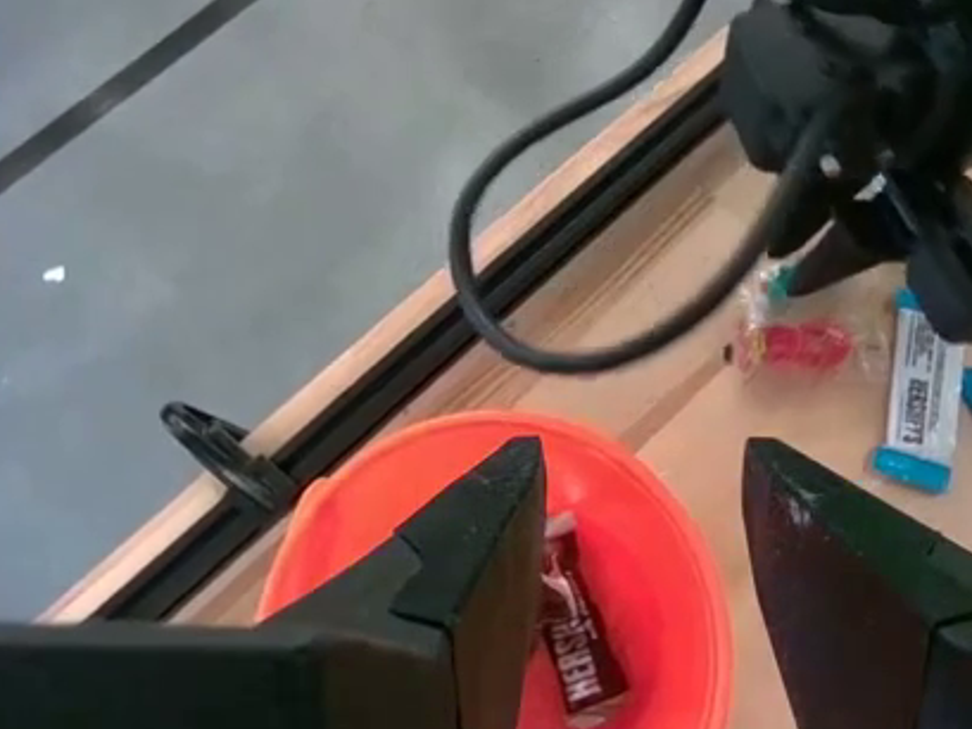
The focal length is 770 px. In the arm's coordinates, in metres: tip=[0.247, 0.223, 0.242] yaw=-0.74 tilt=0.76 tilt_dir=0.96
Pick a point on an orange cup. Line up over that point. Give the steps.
Orange cup: at (661, 575)
Going straight down, the gripper lands at: (672, 581)
Offset right in the image ~ -0.003 m
Offset up in the image ~ 0.002 m
Image right, in the arm's axes = (cos(yaw), sin(yaw)) = (cos(-0.74), sin(-0.74)) = (0.738, -0.674)
Image up, in the arm's axes = (-sin(yaw), cos(yaw)) = (0.674, 0.738)
Move = offset right * image right + offset up * image up = -0.003 * (0.738, -0.674) + 0.002 * (0.674, 0.738) = (-0.001, 0.003) m
New position = tip + move = (0.247, 0.223) + (-0.001, 0.003) = (0.246, 0.226) m
Distance to move = sqrt((-0.001)**2 + 0.003**2) = 0.003 m
Lined up before the move (within 0.02 m)? 0.003 < 0.02, so yes
